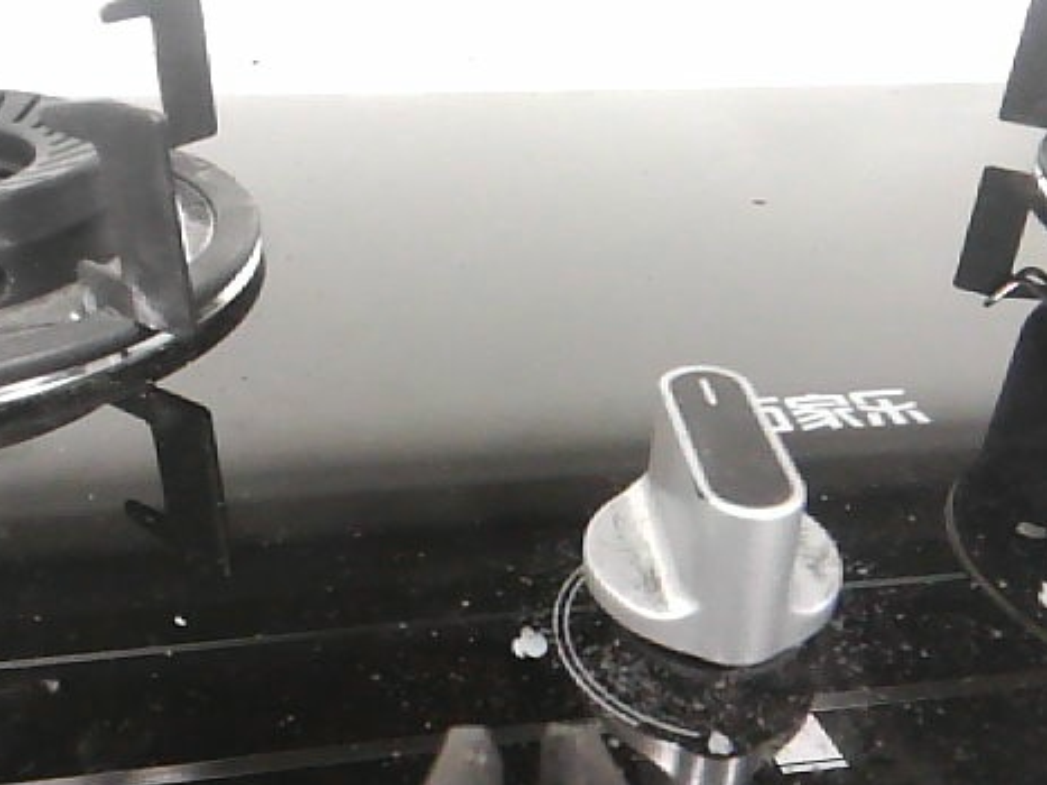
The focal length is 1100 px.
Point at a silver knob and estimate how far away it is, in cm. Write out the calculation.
Pixel: (709, 559)
Endpoints: (670, 647), (774, 438)
Size in the image = √((774 − 670)² + (647 − 438)²) = 233 px
True size ≈ 3.6 cm
Distance = focal length × true size ÷ size in the image = 1100 × 3.6 ÷ 233 = 17.0 cm
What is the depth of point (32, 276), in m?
0.280
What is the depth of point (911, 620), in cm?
19.9
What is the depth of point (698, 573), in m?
0.166
